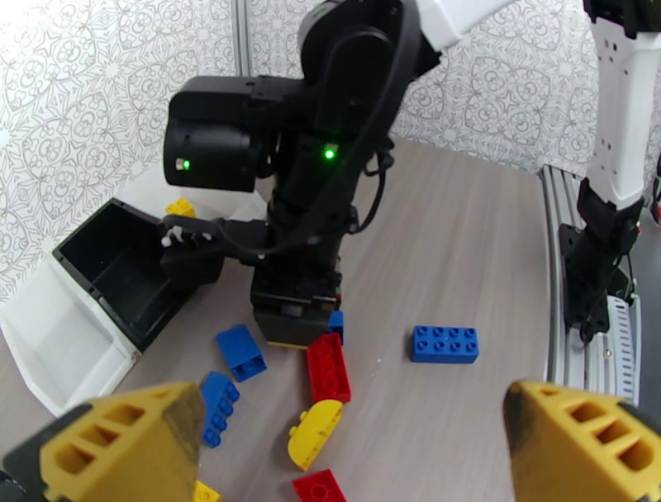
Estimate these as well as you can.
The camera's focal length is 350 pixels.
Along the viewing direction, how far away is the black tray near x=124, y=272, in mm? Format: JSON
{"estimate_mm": 377}

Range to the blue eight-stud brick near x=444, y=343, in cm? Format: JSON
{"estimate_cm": 30.1}

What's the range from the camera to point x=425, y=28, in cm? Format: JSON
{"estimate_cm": 14.5}

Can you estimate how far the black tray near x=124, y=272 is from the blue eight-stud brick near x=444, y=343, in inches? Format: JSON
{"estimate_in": 15.5}

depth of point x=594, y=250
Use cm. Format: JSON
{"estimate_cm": 33.8}

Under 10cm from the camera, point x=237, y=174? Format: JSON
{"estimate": false}

